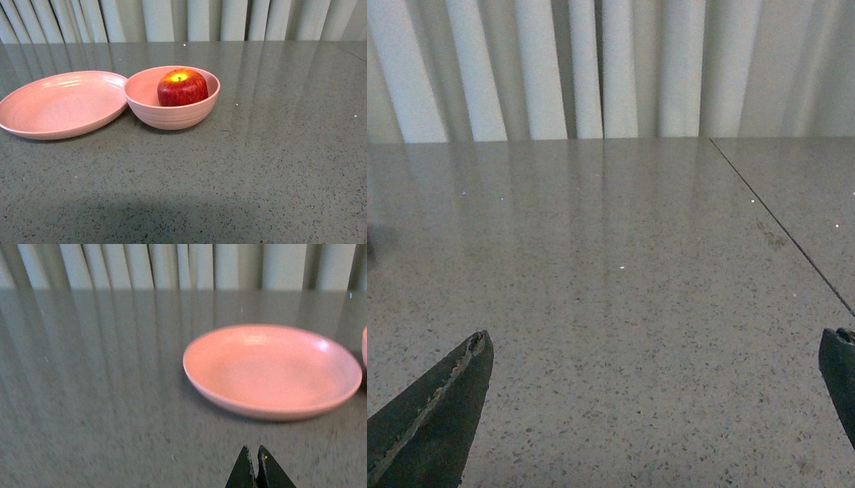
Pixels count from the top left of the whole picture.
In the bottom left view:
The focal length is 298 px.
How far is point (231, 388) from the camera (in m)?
0.324
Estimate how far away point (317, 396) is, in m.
0.312
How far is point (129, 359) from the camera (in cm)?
38.8
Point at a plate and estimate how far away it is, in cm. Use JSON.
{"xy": [272, 370], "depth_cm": 35.9}
